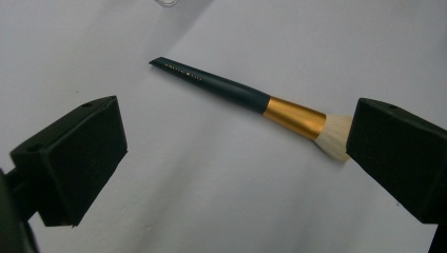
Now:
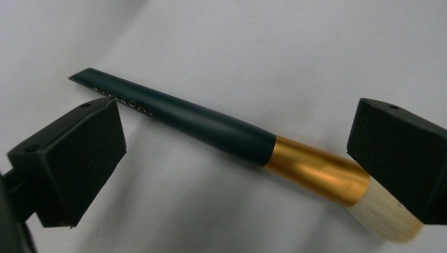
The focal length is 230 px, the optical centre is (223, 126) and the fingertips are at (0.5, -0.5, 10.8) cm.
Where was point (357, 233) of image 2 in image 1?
[326, 161]
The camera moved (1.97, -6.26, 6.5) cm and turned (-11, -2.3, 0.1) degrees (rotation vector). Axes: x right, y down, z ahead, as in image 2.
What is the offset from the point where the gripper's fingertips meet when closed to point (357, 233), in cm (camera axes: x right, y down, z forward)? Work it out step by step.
Match in image 1: (326, 161)
Lens distortion: small
Without the rotation = (326, 161) rotated by (11, 2.3, -0.1) degrees = (336, 117)
Disparity in y = 117 - 233 = -116 px
Pixels from centre = 117 - 126 = -9 px
Depth = (focal length * move down - pixels from centre * move ahead) / disparity = (230 * (-6.26) - (-9) * 6.5) / (-116) = (-1439.8 - (-58.5)) / (-116) = -1381.3 / (-116) = 11.9 cm
Right of the camera = (x - centre x) * depth / focal length = (357 - 223) * 11.9 / 230 = 6.9 cm
Down from the camera = (y - centre y) * depth / focal length = (233 - 126) * 11.9 / 230 = 5.5 cm
From the fingertips = (right, down, depth) - fingertips = (6.9, 5.5, 11.9) - (0.5, -0.5, 10.8) = (6.4, 6.0, 1.1) cm
Would the fingertips close on that exact spot? no
